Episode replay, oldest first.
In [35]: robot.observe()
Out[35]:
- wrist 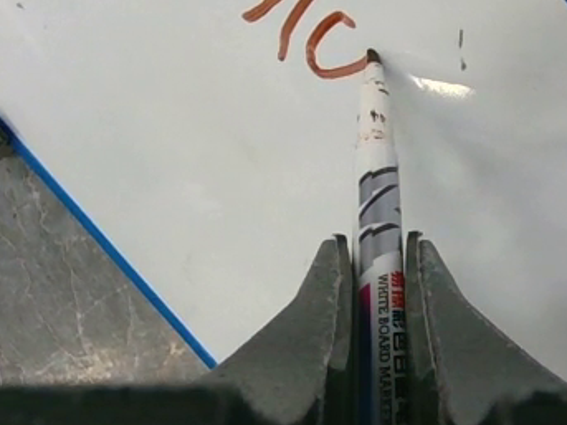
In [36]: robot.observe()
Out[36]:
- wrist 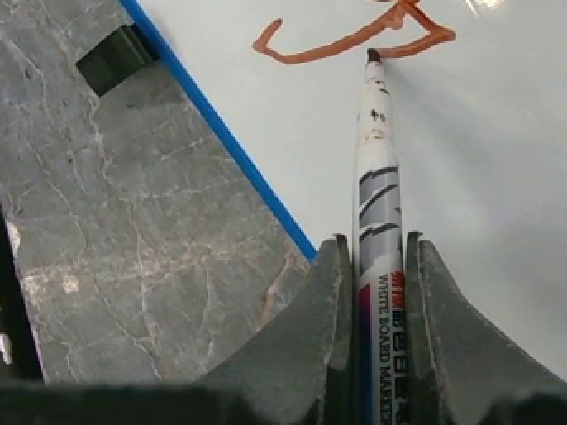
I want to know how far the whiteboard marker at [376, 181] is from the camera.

14.6 cm.

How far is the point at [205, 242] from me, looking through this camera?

26.0 cm.

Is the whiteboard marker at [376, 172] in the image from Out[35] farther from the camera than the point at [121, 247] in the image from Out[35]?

No.

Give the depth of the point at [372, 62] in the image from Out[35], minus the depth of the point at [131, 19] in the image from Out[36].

-7.0 cm.

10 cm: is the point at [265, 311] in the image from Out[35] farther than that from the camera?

Yes.

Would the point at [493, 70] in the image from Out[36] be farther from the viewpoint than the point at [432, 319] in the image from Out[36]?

Yes.

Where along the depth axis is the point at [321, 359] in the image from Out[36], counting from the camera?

8.4 cm.

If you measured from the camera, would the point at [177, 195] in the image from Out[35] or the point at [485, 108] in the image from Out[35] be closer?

The point at [485, 108] in the image from Out[35].

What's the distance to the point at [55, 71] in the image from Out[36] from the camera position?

25.3 cm.

